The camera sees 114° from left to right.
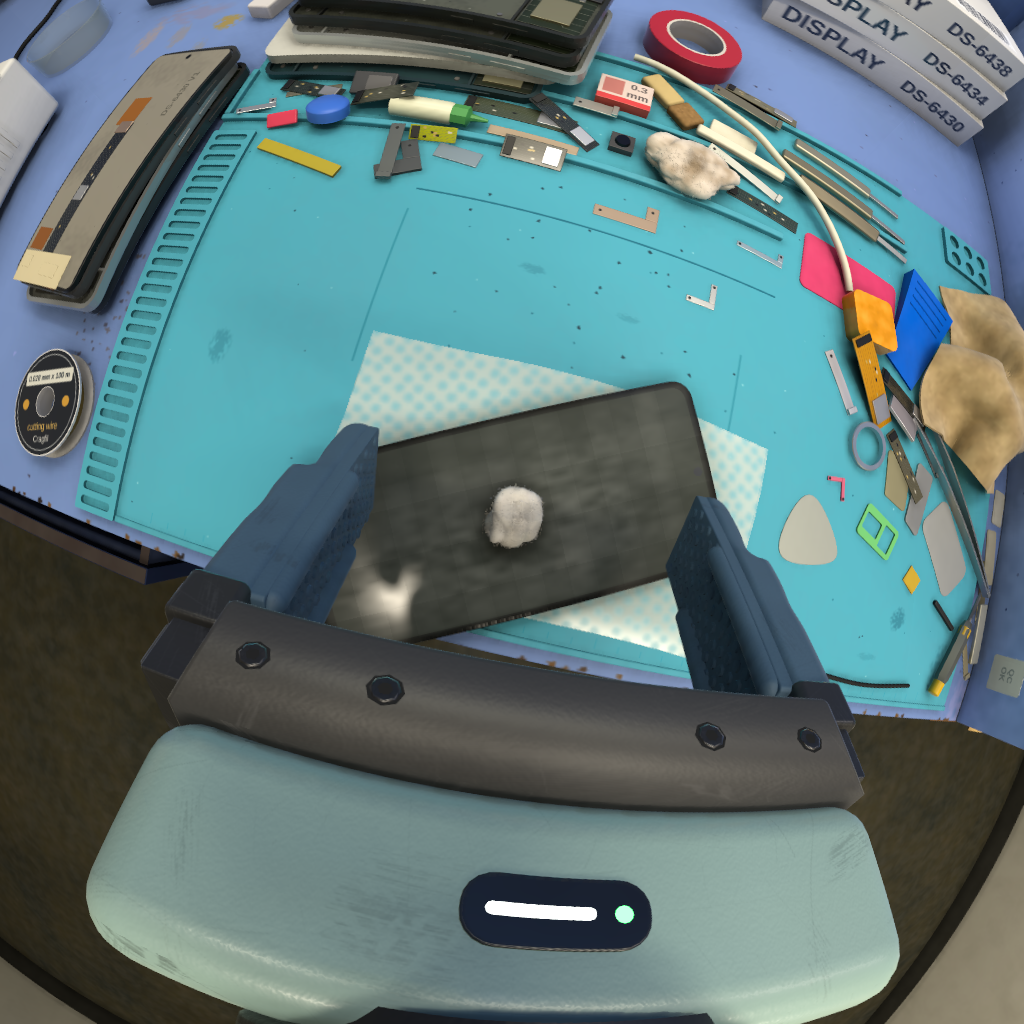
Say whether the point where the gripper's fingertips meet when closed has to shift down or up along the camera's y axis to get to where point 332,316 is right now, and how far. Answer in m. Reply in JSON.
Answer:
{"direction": "up", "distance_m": 0.078}

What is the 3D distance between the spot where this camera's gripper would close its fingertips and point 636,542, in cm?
6.1

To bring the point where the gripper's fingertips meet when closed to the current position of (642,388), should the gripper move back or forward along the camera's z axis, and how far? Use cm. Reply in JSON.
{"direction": "forward", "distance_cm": 4.2}

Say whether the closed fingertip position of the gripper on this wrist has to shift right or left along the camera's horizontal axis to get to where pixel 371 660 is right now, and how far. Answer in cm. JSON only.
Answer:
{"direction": "left", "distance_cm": 2.4}

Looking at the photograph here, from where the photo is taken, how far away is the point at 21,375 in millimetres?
186

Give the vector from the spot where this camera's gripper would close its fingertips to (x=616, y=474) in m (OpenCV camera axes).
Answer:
(0.034, -0.011, 0.041)

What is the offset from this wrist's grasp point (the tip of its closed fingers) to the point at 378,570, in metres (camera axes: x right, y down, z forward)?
(-0.056, 0.025, 0.035)

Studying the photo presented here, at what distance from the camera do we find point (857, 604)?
21.1 centimetres

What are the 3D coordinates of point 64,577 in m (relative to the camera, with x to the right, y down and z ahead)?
(-1.088, 0.159, 0.915)

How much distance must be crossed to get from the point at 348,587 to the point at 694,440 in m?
0.147

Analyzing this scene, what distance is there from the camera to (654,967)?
0.034 meters

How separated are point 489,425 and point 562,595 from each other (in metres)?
0.070

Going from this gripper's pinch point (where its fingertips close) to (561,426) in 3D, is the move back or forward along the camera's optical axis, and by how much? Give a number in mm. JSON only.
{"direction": "forward", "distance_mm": 40}

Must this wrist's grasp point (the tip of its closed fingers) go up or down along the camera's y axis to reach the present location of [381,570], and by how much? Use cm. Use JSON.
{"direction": "down", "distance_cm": 2.5}

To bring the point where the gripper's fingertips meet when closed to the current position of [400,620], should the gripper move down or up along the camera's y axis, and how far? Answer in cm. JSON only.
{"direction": "down", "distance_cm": 4.5}

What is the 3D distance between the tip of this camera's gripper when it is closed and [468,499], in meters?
0.044

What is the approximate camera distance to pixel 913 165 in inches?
8.70

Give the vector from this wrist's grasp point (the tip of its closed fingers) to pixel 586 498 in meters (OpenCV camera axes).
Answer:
(0.022, -0.002, 0.041)

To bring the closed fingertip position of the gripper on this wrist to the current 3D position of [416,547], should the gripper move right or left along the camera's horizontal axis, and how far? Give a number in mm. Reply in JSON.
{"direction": "left", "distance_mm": 42}

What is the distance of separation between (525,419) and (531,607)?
7.1 cm
